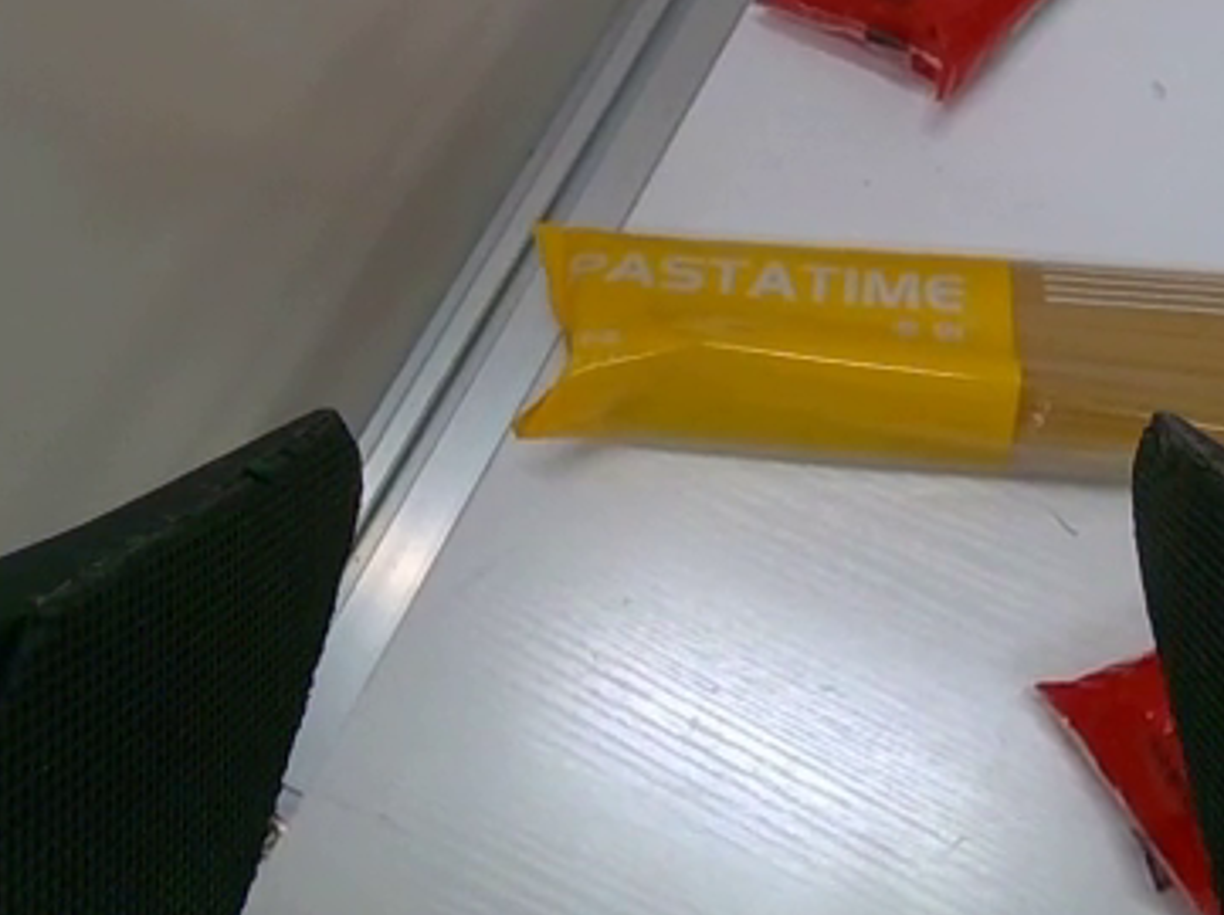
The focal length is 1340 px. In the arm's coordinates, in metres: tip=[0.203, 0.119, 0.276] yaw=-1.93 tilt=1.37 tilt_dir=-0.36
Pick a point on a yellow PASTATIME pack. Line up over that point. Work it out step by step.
Yellow PASTATIME pack: pixel (795, 350)
Where the gripper would land: (782, 772)
Error right in the picture ≈ 0.004 m
Error up in the picture ≈ 0.119 m
Picture right, in the arm's axes = (cos(yaw), sin(yaw)) = (cos(-1.93), sin(-1.93)) = (-0.352, -0.936)
Picture up, in the arm's axes = (-sin(yaw), cos(yaw)) = (0.936, -0.352)
Move = error right × picture right + error up × picture up = 0.004 × (-0.352, -0.936) + 0.119 × (0.936, -0.352) = (0.110, -0.046) m
New position = tip + move = (0.203, 0.119) + (0.110, -0.046) = (0.313, 0.073) m
Distance to move = √(0.110² + (-0.046)²) = 0.119 m
Lined up before the move (within 0.02 m)? 0.119 ≥ 0.02, so no
